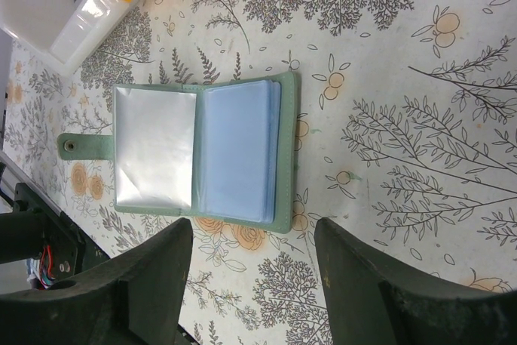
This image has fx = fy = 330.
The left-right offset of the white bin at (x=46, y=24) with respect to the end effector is 8.8 inches to the left.
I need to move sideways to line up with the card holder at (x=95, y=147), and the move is 5.3 inches to the left.
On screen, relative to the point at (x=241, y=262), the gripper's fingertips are higher.
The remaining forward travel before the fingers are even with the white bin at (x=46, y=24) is 10.7 inches.
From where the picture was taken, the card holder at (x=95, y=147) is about 10.8 inches away.
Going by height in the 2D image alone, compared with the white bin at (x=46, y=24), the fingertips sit lower.
